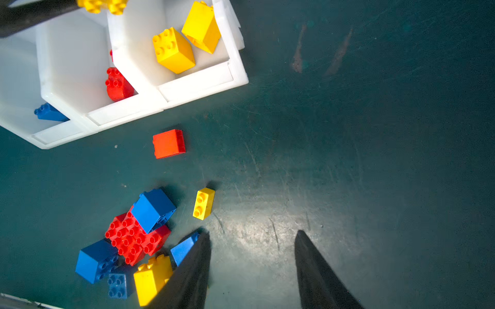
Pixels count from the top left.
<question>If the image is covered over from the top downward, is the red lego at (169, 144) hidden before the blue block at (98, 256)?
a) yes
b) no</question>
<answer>a</answer>
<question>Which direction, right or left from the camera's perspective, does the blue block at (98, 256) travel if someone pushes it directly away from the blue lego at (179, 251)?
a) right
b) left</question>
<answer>b</answer>
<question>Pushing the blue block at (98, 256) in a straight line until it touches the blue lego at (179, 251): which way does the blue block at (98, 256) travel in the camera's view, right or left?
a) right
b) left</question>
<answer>a</answer>
